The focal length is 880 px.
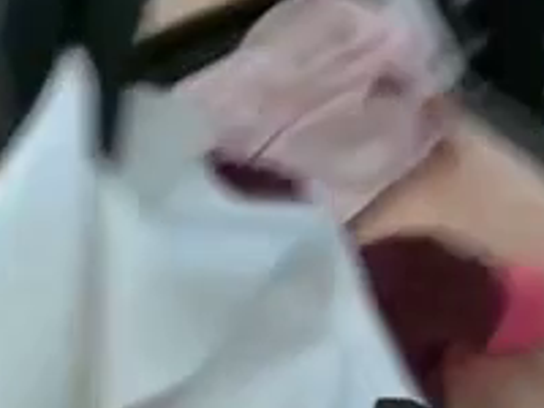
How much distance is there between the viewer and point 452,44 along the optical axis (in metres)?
0.687

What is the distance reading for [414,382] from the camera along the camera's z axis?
329 mm

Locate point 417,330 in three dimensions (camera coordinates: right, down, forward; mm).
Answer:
(53, 48, 344)

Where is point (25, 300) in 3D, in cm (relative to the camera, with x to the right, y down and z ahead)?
(-4.0, 1.6, 13.8)

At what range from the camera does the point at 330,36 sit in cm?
51.9

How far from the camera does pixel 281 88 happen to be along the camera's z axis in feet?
1.611

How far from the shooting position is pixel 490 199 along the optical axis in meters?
0.465

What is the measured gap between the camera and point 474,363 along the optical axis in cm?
38.3

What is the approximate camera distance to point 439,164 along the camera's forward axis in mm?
495

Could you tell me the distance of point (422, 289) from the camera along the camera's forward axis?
358 millimetres

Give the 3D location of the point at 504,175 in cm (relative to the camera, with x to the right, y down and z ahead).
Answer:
(11.4, -1.3, 47.8)

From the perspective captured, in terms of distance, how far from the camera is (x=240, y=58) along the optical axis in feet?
1.671
